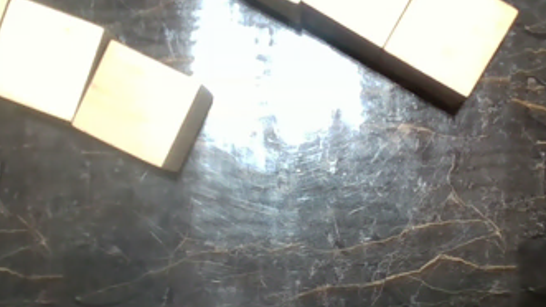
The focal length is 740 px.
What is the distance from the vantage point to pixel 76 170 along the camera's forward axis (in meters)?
0.431

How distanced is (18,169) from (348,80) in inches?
7.65

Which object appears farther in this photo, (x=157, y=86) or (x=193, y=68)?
(x=193, y=68)

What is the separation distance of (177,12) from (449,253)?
0.677 ft

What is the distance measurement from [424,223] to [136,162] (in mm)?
168

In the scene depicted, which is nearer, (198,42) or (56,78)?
(56,78)

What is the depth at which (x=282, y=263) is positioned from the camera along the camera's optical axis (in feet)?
1.388

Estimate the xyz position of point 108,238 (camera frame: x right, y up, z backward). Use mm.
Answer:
(-94, -49, -429)

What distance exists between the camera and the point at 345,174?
424 mm

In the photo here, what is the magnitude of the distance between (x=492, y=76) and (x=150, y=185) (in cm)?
20.3

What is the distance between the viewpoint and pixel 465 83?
0.375m

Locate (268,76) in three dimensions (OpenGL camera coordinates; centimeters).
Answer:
(-0.3, 4.3, -42.8)

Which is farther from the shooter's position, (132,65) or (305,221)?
(305,221)

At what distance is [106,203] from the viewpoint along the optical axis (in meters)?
0.429

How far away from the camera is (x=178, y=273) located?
42.6 cm

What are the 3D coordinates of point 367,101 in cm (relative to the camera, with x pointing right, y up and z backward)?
(5.4, 2.9, -42.5)

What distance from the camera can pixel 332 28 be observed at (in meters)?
0.402

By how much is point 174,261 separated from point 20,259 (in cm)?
8.7

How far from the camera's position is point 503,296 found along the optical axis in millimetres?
416

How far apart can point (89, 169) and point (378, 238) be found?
0.555 feet

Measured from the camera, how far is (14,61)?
38.5 centimetres
